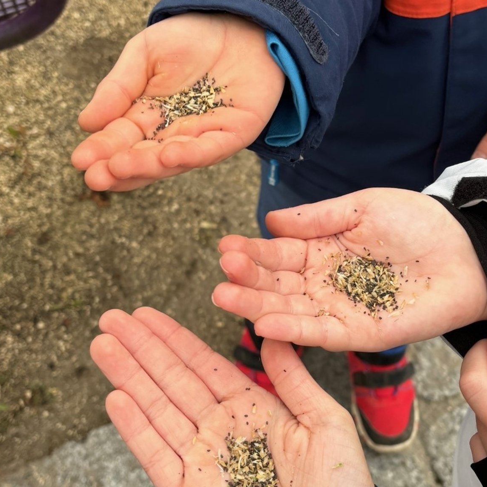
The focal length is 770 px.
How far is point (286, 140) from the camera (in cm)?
48.3
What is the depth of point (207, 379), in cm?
51.2
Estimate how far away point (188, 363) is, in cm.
51.7
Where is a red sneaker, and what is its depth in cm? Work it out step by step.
Pixel: (384, 404)
Endpoints: (355, 354), (396, 450)
Apparent span = √((396 − 355)² + (450 − 354)²) = 104 px
Actual span ≈ 10.0 cm
Depth = focal length × actual span ÷ apparent span = 770 × 10.0 ÷ 104 = 74.0 cm
